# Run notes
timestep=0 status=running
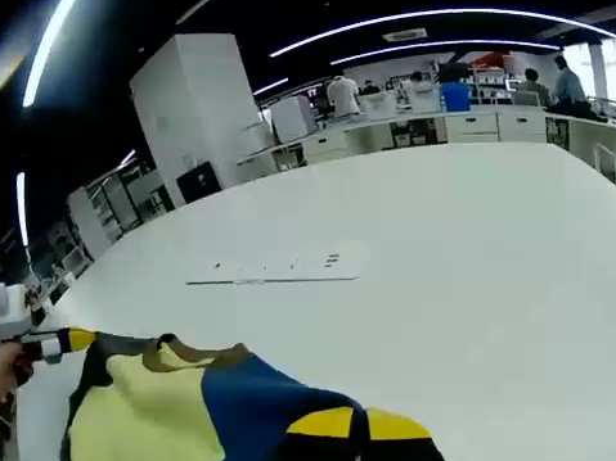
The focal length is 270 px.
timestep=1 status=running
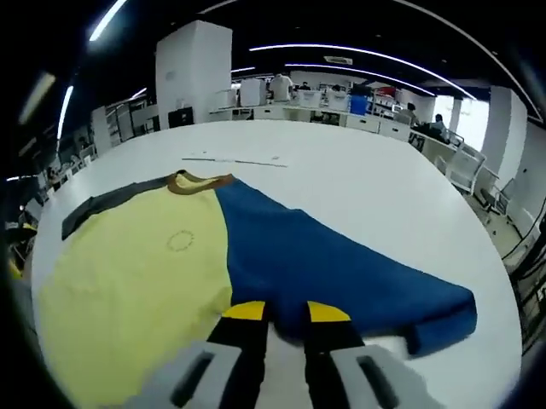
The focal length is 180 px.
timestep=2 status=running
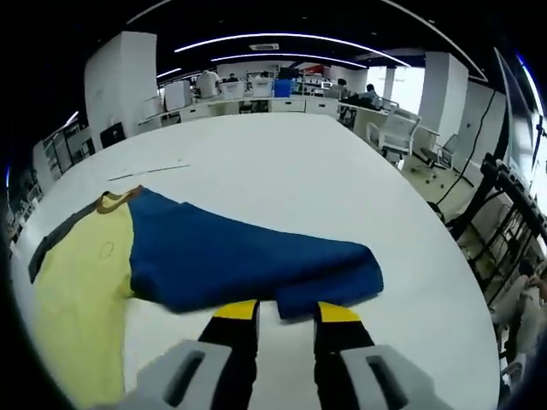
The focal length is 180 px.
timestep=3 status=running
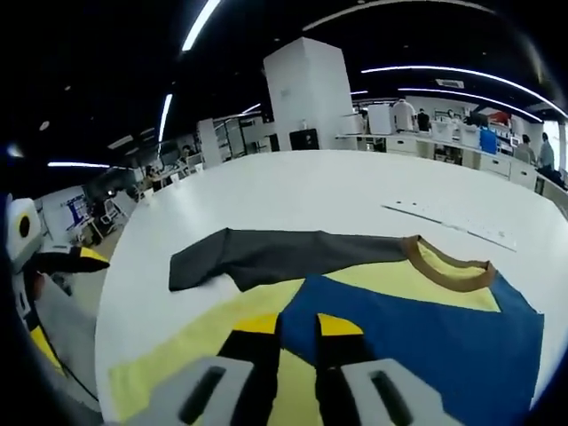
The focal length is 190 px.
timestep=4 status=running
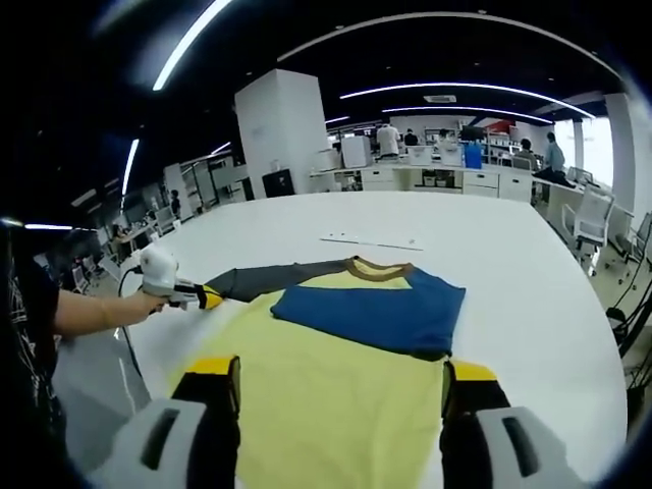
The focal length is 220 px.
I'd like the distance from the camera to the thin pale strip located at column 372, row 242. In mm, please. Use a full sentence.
The z-distance from the camera to the thin pale strip located at column 372, row 242 is 536 millimetres.
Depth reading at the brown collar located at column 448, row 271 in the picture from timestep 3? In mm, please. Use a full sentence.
The brown collar located at column 448, row 271 in the picture from timestep 3 is at a depth of 155 millimetres.
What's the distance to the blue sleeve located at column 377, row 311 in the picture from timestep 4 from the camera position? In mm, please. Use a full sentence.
The camera is separated from the blue sleeve located at column 377, row 311 in the picture from timestep 4 by 316 millimetres.
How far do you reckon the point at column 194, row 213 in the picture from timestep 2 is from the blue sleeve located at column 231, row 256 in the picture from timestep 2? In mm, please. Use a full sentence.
The distance separating the point at column 194, row 213 in the picture from timestep 2 and the blue sleeve located at column 231, row 256 in the picture from timestep 2 is roughly 86 millimetres.
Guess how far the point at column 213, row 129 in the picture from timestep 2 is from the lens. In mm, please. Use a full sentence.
The point at column 213, row 129 in the picture from timestep 2 lies at roughly 527 millimetres from the camera.
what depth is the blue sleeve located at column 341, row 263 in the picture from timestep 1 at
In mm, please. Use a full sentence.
The scene depth at the blue sleeve located at column 341, row 263 in the picture from timestep 1 is 149 millimetres.
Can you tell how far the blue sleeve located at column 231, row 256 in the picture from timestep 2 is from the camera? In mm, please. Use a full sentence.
From where the picture was taken, the blue sleeve located at column 231, row 256 in the picture from timestep 2 is about 161 millimetres away.
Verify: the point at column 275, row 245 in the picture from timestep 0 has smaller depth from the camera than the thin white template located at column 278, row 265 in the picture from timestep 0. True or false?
False.
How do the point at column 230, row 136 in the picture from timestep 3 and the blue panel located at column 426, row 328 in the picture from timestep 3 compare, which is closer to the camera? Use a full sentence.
Of the point at column 230, row 136 in the picture from timestep 3 and the blue panel located at column 426, row 328 in the picture from timestep 3, the lower depth value goes to the blue panel located at column 426, row 328 in the picture from timestep 3.
